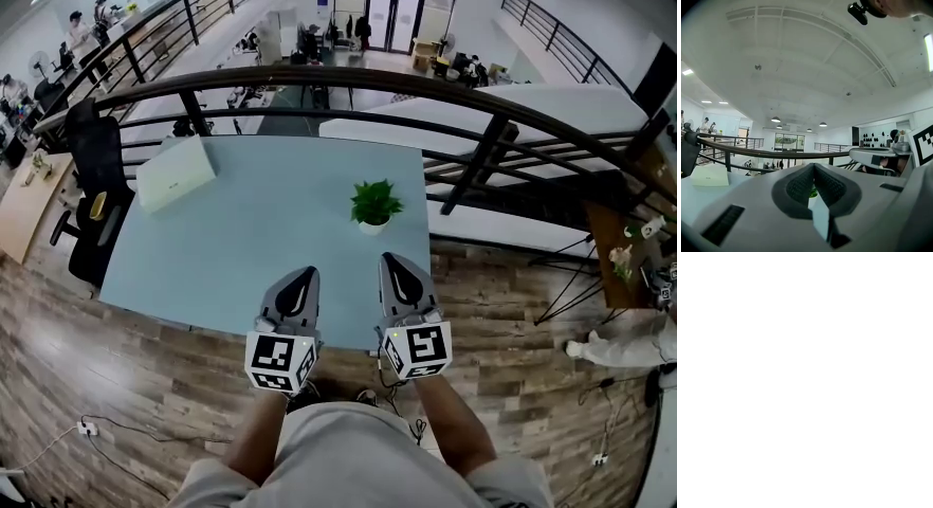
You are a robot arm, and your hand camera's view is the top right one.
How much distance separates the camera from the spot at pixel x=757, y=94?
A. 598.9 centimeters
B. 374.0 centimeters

B

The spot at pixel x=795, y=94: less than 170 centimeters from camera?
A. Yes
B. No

B

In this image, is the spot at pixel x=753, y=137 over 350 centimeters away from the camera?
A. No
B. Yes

B

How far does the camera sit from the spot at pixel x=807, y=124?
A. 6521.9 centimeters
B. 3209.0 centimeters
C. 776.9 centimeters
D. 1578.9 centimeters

C

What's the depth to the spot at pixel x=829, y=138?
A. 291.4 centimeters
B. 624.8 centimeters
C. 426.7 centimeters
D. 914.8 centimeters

B

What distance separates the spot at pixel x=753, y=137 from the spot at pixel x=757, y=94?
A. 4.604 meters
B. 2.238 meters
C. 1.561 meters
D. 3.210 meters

D

